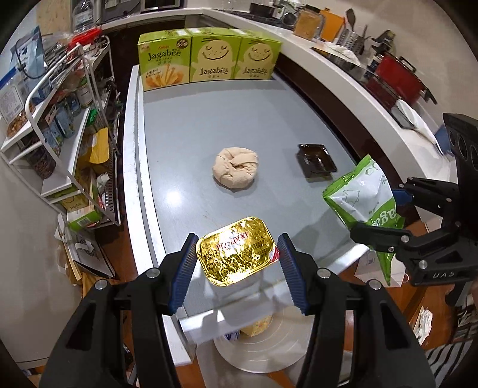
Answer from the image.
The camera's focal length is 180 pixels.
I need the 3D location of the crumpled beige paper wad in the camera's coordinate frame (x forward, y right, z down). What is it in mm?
215, -2, -27
